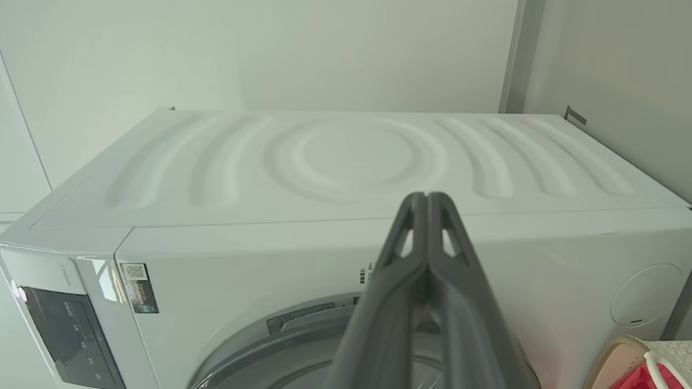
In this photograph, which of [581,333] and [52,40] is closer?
[581,333]

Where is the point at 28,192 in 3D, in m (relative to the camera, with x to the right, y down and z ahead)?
(-0.505, -0.006, 0.724)

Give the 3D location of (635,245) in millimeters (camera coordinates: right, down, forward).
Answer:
(241, 44, 312)

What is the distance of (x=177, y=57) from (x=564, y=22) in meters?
0.56

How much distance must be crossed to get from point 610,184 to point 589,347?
158mm

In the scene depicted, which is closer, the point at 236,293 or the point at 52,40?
the point at 236,293

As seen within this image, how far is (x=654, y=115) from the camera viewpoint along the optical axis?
37.9 centimetres

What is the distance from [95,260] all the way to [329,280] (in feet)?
0.51

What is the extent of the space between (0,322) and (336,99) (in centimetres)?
77.3

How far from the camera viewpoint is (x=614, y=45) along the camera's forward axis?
431 mm

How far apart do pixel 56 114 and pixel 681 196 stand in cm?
82.1

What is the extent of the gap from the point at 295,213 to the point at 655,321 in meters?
0.35

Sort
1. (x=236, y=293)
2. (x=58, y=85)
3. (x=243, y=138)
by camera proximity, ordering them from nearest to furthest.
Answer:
(x=236, y=293) < (x=243, y=138) < (x=58, y=85)

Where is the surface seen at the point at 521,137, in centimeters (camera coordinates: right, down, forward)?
(20.5, -6.7, 45.4)

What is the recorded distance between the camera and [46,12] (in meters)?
0.58

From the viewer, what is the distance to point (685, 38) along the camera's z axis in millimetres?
331

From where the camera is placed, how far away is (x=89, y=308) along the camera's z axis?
12.78 inches

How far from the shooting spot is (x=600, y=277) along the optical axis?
32.5 cm

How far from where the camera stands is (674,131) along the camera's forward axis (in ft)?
1.16

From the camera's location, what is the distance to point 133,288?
1.027 feet

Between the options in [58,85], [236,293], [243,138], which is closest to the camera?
[236,293]

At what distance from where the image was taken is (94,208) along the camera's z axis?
0.35 m

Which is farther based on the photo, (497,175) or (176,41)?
(176,41)
